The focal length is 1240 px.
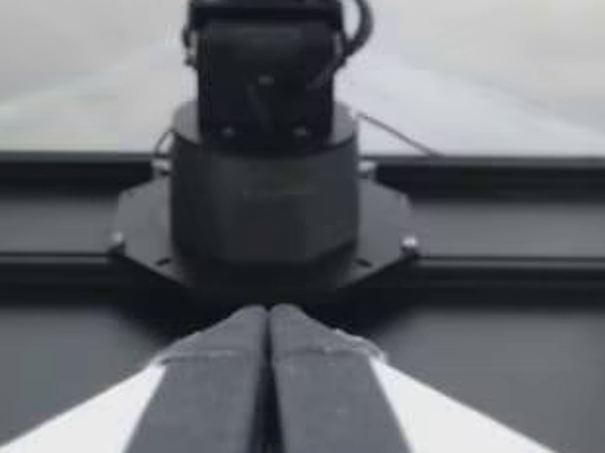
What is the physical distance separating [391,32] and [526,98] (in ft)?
0.419

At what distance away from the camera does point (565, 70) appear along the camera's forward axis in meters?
1.037

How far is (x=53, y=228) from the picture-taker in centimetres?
86.3

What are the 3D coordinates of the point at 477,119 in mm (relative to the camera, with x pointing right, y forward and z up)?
(147, 1051, 90)

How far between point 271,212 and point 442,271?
0.123 metres

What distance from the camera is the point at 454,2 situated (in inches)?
39.79

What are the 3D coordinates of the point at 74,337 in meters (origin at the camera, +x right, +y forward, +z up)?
(-0.135, 0.731, -0.066)

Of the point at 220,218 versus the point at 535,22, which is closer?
the point at 220,218

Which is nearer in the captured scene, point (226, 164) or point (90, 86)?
point (226, 164)

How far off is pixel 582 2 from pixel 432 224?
269 millimetres

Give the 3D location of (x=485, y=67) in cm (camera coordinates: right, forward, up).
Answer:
(15.1, 103.4, 13.2)

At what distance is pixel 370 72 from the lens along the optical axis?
3.387ft

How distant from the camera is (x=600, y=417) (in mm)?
656

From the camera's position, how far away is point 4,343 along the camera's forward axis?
2.374 ft

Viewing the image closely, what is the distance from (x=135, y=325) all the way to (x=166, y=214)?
4.17 inches

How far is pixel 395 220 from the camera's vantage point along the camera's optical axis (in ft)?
2.655

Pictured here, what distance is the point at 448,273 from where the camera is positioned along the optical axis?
77.7 centimetres

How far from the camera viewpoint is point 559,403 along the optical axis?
26.28 inches

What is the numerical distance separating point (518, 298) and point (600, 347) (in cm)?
6.9

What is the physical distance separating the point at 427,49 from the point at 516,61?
2.96 inches
